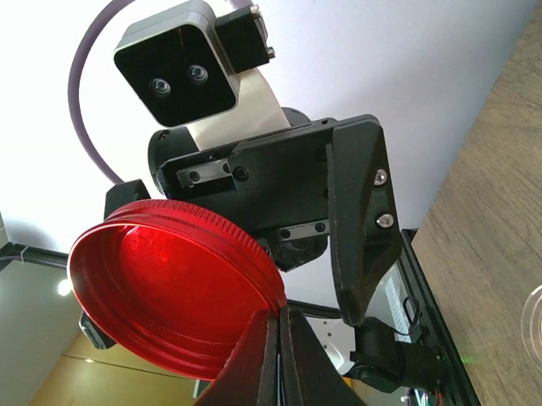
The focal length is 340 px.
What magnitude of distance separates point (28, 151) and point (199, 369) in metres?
0.79

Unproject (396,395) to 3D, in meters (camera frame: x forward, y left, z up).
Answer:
(0.619, -0.230, -0.352)

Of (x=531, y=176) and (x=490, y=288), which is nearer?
(x=531, y=176)

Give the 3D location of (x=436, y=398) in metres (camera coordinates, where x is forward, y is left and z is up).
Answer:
(0.483, -0.237, -0.281)

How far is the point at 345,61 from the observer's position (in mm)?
588

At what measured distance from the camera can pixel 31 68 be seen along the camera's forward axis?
611 mm

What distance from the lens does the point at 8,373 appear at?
115.43 inches

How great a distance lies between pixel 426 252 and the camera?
0.62 m

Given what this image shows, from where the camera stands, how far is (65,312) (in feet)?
11.15

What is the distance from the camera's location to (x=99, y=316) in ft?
0.38

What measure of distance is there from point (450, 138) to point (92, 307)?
0.67m

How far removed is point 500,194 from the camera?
459mm

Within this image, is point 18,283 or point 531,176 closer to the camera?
point 531,176

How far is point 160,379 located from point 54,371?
41.64 inches

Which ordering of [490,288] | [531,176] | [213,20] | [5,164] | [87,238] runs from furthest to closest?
[5,164]
[490,288]
[531,176]
[213,20]
[87,238]

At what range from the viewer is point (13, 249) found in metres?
0.88

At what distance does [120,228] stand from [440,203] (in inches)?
24.23

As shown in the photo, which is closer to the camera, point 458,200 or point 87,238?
point 87,238

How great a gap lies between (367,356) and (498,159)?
331 mm

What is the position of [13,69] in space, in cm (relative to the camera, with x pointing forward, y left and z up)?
(61.6, 46.5, 24.1)

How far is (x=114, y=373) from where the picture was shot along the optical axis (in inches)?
137.01

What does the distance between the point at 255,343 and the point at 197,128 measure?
0.13 meters

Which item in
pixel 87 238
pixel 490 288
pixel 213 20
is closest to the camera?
pixel 87 238
